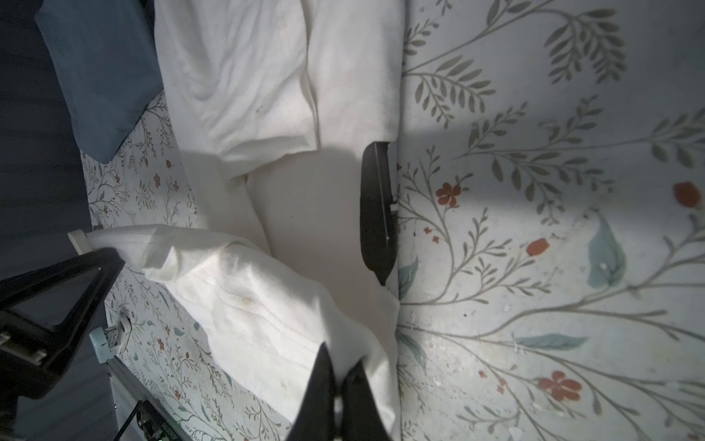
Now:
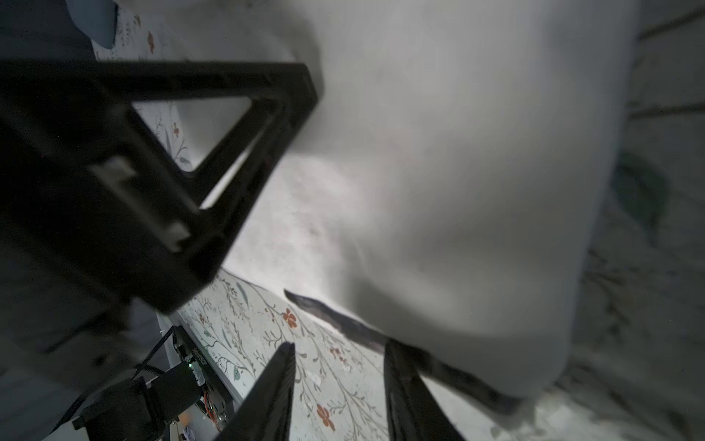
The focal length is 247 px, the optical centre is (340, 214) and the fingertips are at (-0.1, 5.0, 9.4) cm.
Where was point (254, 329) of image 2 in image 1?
[235, 404]
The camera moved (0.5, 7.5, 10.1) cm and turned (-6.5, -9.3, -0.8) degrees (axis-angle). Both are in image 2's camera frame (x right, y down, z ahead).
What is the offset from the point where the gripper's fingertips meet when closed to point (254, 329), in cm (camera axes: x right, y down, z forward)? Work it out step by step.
Same point in image 1: (235, 404)
Lens distortion: small
With the camera's turn undone = (235, 404) rotated by (6.5, 9.3, 0.8) degrees = (283, 354)
Shift in x = 283 - 254 = 29 px
Pixels from centre = 283 - 340 = -57 px
Depth = (focal length * move right - pixels from centre * move ahead) / shift = (247 * 0.5 - (-57) * 10.1) / 29 = (123.5 - (-575.7)) / 29 = 699.2 / 29 = 24.1 cm
Right of the camera: about -8.4 cm
Down from the camera: about 10.4 cm
From the fingertips = (right, down, depth) - fingertips = (-8.4, 10.4, 24.1) - (-0.1, 5.0, 9.4) = (-8.3, 5.4, 14.7) cm
If I closed now, would that point be between the fingertips? no
